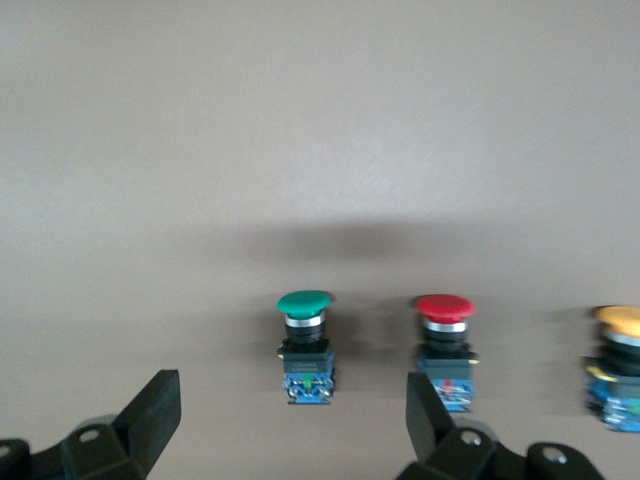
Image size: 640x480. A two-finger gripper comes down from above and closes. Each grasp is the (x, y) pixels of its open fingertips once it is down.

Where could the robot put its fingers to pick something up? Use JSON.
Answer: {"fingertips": [[401, 347], [486, 348]]}

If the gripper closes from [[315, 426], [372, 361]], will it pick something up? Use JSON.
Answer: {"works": false, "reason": "slips"}

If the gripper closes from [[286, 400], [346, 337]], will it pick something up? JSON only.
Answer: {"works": true}

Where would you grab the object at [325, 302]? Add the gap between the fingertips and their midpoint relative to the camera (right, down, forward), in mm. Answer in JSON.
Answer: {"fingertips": [[268, 343], [346, 344]], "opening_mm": 61, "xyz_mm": [-12, 78, 296]}

